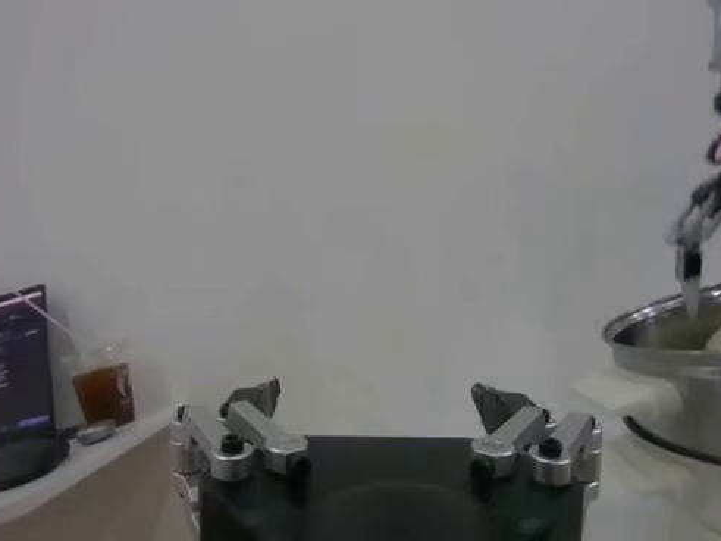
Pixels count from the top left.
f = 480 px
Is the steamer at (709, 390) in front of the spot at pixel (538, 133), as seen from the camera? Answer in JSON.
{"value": true}

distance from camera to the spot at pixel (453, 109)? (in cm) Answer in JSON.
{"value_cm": 72.6}

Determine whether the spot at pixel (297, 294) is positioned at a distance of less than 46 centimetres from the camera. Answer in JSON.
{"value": false}

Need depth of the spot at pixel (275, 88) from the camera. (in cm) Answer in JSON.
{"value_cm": 75.9}

